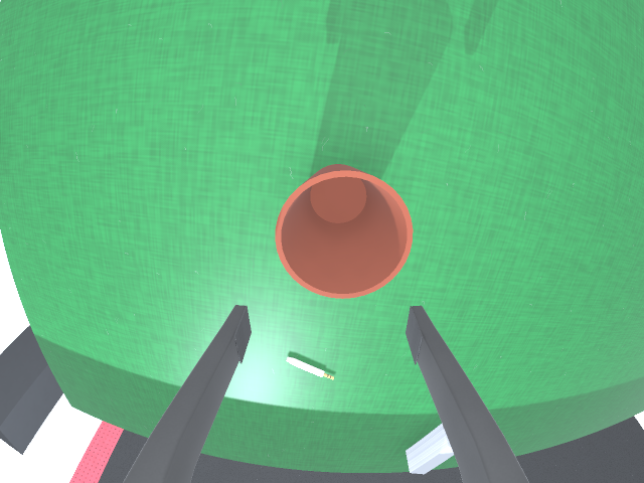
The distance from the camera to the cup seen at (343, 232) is 22.2 centimetres.
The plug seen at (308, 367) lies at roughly 29.5 centimetres from the camera.
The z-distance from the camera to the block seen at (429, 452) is 33.7 centimetres.
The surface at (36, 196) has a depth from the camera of 23.1 centimetres.
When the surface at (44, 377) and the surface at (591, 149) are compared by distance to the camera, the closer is the surface at (591, 149).
